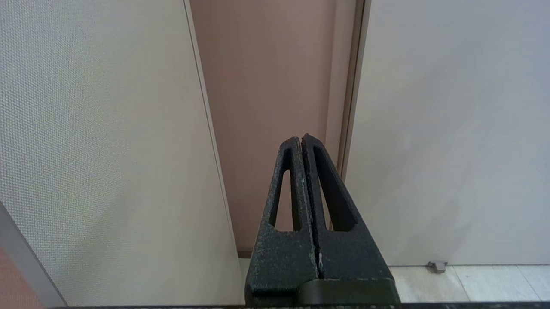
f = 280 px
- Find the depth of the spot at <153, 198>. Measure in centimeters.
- Close to 33.8cm.
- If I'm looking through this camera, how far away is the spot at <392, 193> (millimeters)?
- It's roughly 702mm from the lens.
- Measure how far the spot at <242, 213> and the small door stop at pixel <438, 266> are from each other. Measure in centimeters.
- roughly 60.2cm
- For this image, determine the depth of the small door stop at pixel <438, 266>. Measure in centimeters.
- 82.0cm.
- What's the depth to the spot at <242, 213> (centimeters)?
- The depth is 86.5cm.
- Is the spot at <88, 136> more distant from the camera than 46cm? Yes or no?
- no
